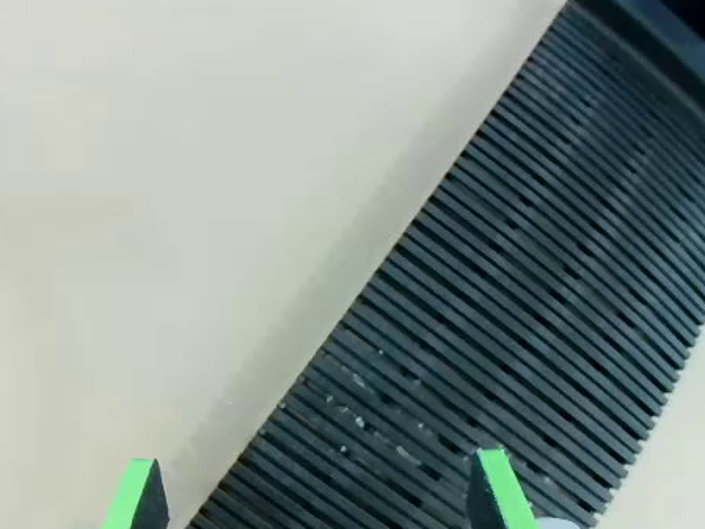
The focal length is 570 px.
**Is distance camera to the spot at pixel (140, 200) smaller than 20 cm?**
no

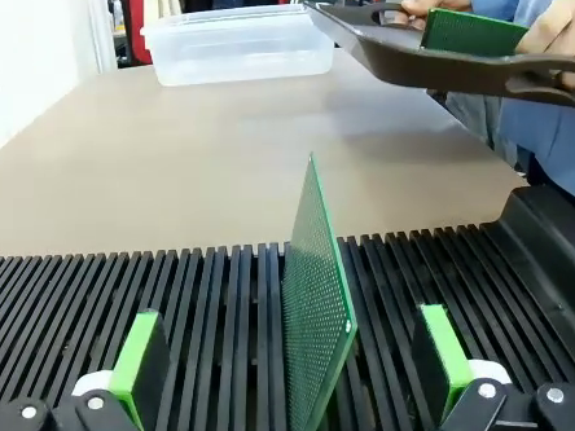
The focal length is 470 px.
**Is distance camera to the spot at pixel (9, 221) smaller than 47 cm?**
yes

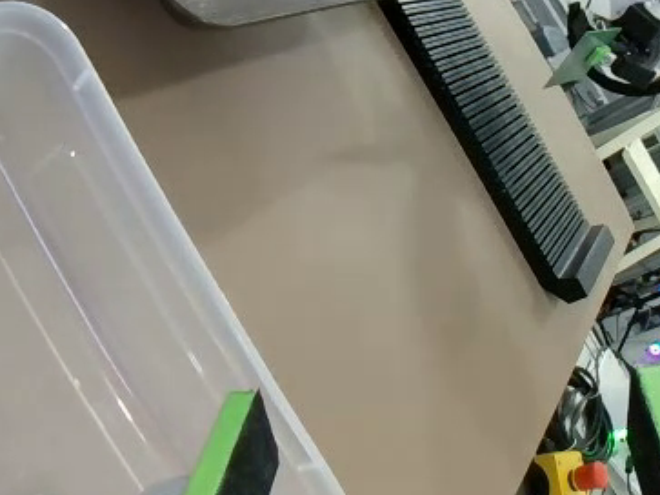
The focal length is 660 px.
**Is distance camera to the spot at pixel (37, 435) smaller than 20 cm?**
no

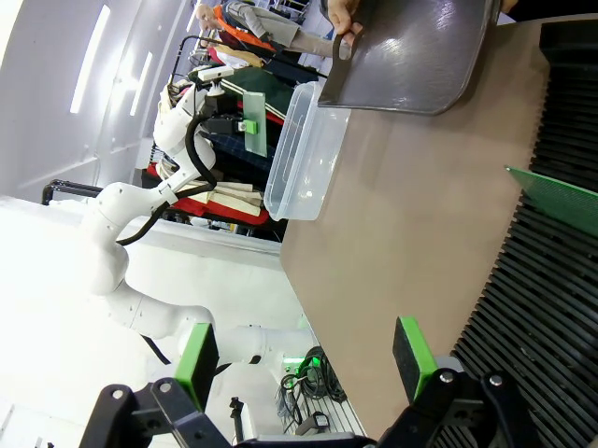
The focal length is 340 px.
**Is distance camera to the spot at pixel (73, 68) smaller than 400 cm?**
yes

